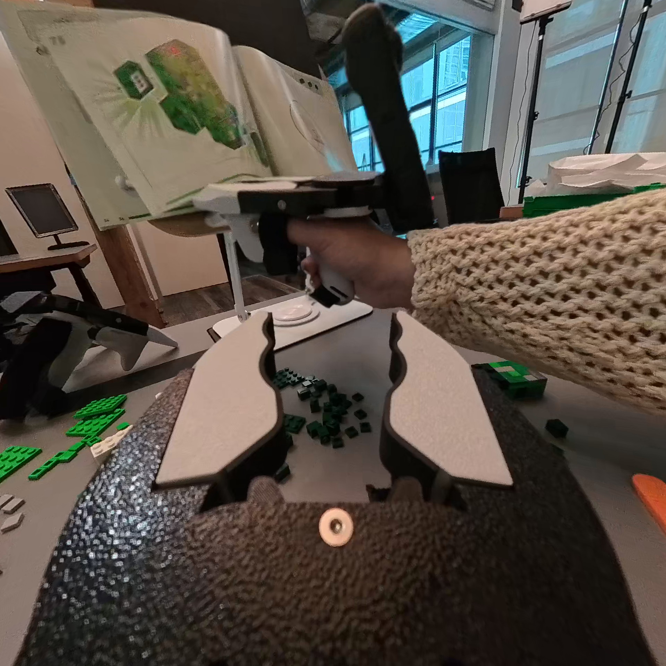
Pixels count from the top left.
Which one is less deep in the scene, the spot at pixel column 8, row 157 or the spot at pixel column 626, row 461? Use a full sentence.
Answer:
Between the spot at pixel column 8, row 157 and the spot at pixel column 626, row 461, the one closer to the camera is the spot at pixel column 626, row 461.
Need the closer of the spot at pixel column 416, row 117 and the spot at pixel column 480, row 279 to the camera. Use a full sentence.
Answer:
Checking the spot at pixel column 416, row 117 against the spot at pixel column 480, row 279, the one with less depth is the spot at pixel column 480, row 279.
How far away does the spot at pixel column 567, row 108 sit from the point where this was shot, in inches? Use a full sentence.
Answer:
Measured from the camera, the spot at pixel column 567, row 108 is 125.1 inches away.
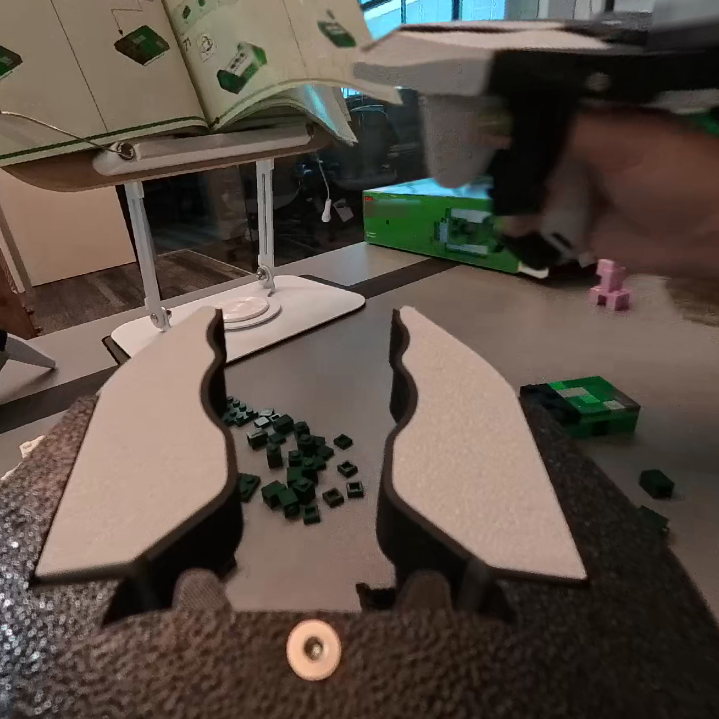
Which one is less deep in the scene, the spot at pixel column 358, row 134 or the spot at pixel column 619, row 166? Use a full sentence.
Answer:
Between the spot at pixel column 358, row 134 and the spot at pixel column 619, row 166, the one closer to the camera is the spot at pixel column 619, row 166.
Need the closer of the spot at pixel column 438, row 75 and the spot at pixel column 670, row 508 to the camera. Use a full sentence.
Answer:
Checking the spot at pixel column 438, row 75 against the spot at pixel column 670, row 508, the one with less depth is the spot at pixel column 438, row 75.
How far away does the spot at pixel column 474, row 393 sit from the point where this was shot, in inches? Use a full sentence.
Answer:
Measured from the camera, the spot at pixel column 474, row 393 is 3.8 inches away.
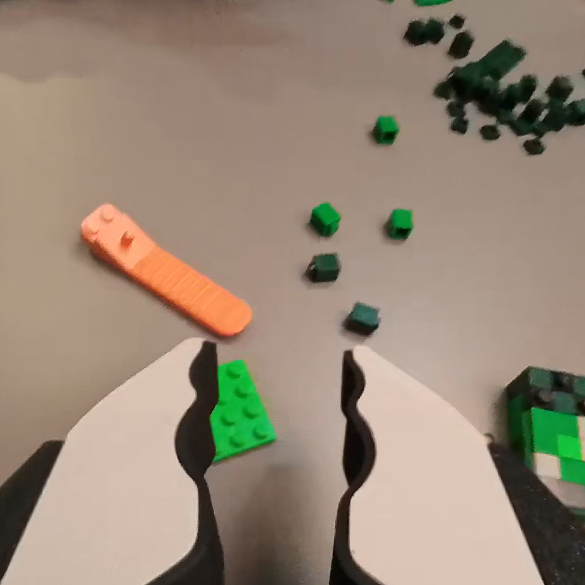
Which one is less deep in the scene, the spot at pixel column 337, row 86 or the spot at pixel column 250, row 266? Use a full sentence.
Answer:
Between the spot at pixel column 337, row 86 and the spot at pixel column 250, row 266, the one closer to the camera is the spot at pixel column 250, row 266.
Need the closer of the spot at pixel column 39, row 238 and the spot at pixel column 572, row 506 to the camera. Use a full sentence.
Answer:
Checking the spot at pixel column 39, row 238 against the spot at pixel column 572, row 506, the one with less depth is the spot at pixel column 572, row 506.
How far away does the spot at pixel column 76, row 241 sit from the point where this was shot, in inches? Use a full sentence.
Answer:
Measured from the camera, the spot at pixel column 76, row 241 is 8.1 inches away.
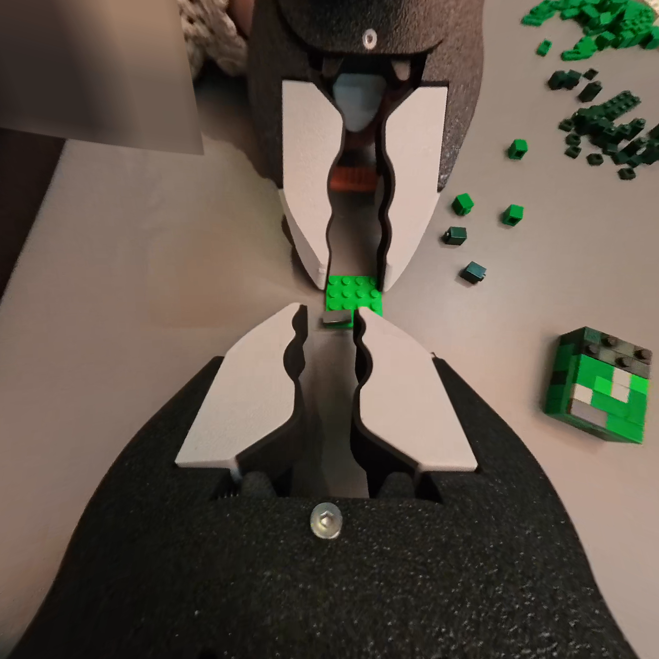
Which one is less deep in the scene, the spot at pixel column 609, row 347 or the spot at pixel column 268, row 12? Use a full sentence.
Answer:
Between the spot at pixel column 609, row 347 and the spot at pixel column 268, row 12, the one closer to the camera is the spot at pixel column 268, row 12.
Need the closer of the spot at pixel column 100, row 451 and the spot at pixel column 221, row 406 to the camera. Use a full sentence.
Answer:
Checking the spot at pixel column 100, row 451 against the spot at pixel column 221, row 406, the one with less depth is the spot at pixel column 221, row 406.
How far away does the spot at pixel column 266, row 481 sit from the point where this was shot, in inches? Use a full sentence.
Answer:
Measured from the camera, the spot at pixel column 266, row 481 is 2.3 inches away.
